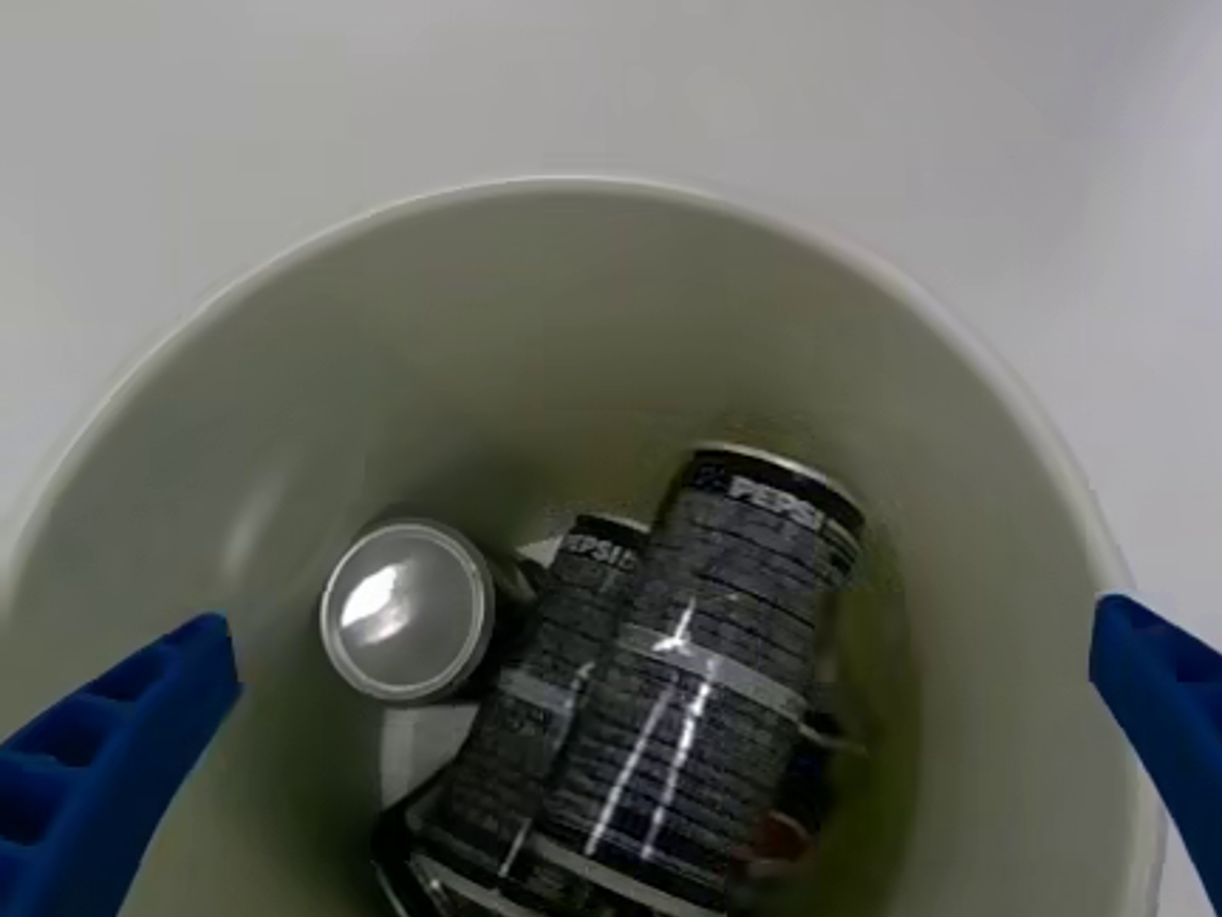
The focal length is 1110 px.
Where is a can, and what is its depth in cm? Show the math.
Position in the image: (677, 757)
Endpoints: (622, 895), (793, 463)
Span in pixels = sqrt((793 - 622)**2 + (895 - 463)**2) = 465 px
Actual span ~ 10.8 cm
Distance = focal length * actual span / span in pixels = 1110 * 10.8 / 465 = 25.8 cm
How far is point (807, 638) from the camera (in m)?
0.277
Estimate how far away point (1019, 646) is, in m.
0.231
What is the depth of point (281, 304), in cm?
23.2
